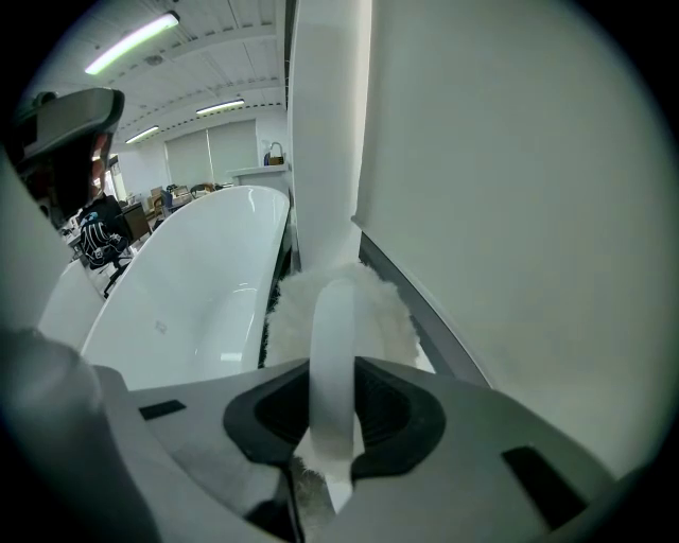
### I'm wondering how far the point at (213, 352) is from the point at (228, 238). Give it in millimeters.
About 595 mm apart.

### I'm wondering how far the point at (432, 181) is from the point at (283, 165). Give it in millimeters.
About 1250 mm apart.

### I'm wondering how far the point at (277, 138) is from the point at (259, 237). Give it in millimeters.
About 5051 mm apart.

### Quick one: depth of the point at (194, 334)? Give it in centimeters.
Close to 61 cm.

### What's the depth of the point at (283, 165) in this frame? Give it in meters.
Looks like 1.04 m.

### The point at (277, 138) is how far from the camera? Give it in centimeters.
370 cm, roughly.

